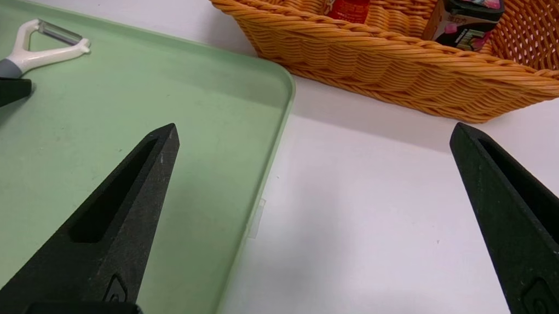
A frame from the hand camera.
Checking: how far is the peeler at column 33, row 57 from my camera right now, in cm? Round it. 30
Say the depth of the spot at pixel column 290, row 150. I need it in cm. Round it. 29
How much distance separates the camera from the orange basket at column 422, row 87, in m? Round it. 0.29
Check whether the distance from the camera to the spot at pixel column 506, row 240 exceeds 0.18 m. Nope.
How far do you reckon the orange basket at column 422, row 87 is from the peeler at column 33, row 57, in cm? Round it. 33
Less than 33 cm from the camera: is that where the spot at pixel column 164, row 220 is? Yep.
